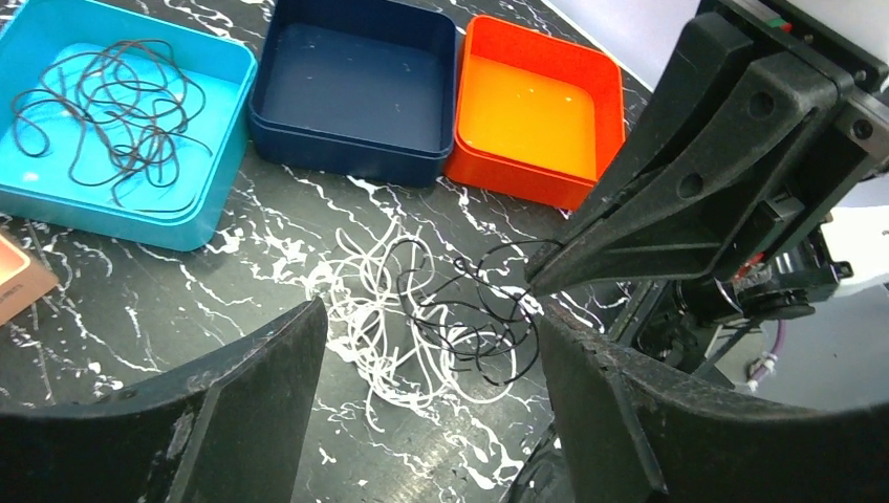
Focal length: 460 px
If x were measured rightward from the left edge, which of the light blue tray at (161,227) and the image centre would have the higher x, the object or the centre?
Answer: the centre
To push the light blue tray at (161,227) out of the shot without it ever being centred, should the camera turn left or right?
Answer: right
